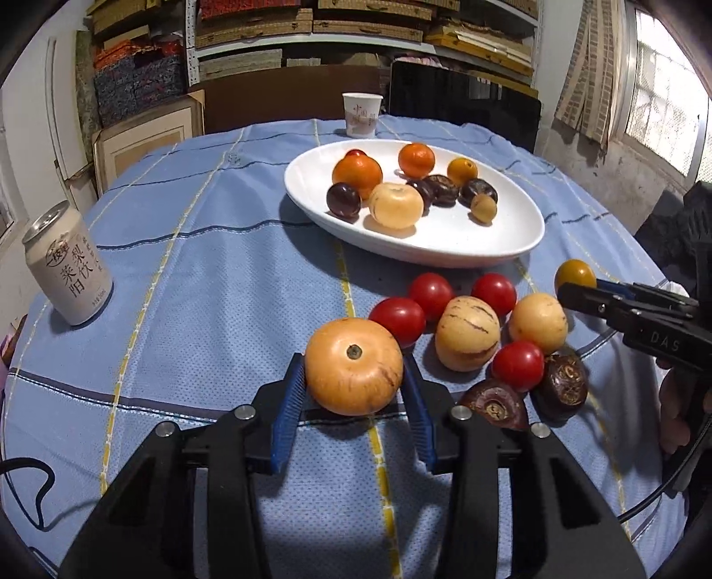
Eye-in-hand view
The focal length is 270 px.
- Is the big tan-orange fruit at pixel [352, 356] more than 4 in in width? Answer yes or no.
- No
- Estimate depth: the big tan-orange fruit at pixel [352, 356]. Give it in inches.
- Close to 4.2 in.
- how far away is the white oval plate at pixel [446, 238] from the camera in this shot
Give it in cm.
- I'd estimate 21.8 cm.
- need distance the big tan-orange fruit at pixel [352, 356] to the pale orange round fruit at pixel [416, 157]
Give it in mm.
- About 263 mm apart.
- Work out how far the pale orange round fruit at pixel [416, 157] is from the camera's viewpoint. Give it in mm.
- It's roughly 282 mm from the lens.
